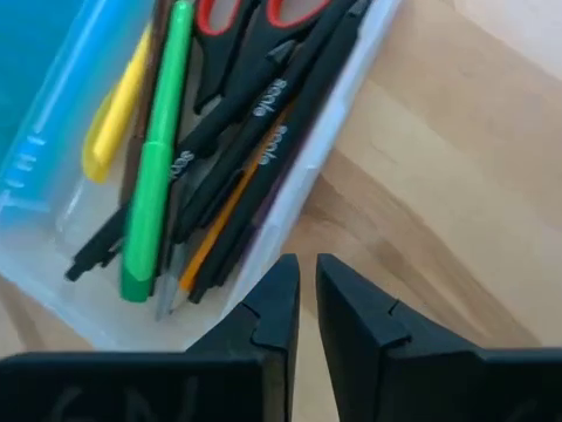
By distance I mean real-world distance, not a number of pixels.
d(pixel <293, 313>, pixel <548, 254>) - 4.4 inches
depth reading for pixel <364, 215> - 6.2 inches
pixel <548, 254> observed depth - 5.3 inches
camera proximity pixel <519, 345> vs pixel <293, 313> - pixel <293, 313>
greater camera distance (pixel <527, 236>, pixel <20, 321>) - pixel <20, 321>
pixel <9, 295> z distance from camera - 8.3 inches
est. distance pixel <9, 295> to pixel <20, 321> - 0.7 inches
